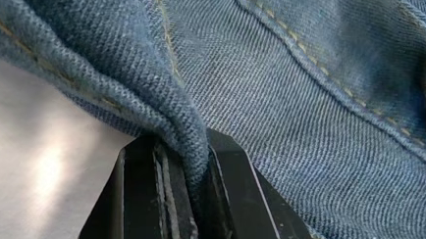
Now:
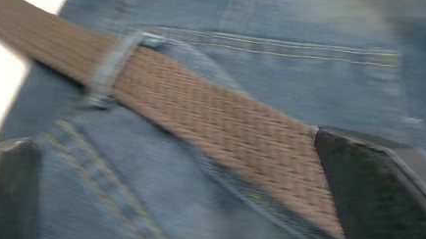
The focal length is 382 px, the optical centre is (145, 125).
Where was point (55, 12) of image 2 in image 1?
out of view
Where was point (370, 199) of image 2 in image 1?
on the gripper
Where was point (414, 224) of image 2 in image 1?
on the gripper
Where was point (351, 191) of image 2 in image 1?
on the gripper
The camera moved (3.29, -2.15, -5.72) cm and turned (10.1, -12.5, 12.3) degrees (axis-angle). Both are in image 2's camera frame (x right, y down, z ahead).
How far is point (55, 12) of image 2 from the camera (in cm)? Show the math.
Match in image 1: out of view, so can't triangulate
Depth by eye ~ 21.1 cm
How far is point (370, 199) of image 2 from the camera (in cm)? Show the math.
Match in image 1: it moves with the camera, so can't triangulate
Depth by eye ~ 7.5 cm
